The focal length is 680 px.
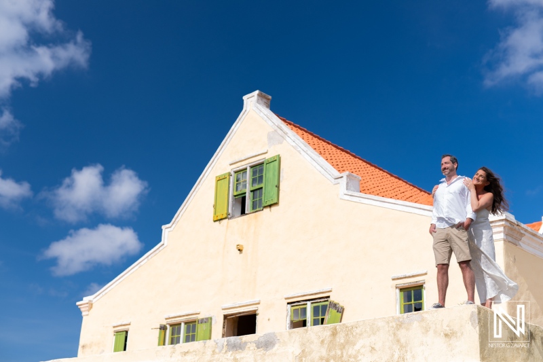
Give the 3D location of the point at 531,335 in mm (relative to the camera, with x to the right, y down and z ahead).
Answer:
(3007, 1784, 7902)

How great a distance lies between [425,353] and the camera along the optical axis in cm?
770

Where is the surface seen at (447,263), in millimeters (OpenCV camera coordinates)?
(2122, 997, 8219)

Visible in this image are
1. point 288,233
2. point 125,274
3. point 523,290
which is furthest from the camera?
point 125,274

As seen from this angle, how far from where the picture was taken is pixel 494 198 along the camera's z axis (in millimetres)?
8430

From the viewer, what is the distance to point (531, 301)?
1340cm

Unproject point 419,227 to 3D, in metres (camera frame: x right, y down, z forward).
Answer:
(2.96, 0.93, 13.60)

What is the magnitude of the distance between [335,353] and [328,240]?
660 cm

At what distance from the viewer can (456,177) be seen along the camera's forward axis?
845 centimetres

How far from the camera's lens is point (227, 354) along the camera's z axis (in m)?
10.0

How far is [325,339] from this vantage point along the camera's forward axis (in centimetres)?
877

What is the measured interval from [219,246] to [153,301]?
2.64m

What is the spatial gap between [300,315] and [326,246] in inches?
64.0

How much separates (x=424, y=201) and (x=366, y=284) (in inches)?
167

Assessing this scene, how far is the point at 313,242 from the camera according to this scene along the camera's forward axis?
15383 mm

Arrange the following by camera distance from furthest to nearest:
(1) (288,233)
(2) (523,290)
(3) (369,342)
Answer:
(1) (288,233) > (2) (523,290) > (3) (369,342)

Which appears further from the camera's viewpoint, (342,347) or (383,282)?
(383,282)

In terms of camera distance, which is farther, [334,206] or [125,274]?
[125,274]

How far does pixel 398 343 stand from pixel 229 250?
9493mm

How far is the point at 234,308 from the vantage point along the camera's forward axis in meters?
16.3

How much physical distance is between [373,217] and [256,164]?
13.4ft

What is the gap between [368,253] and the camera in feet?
47.1

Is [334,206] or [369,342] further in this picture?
[334,206]
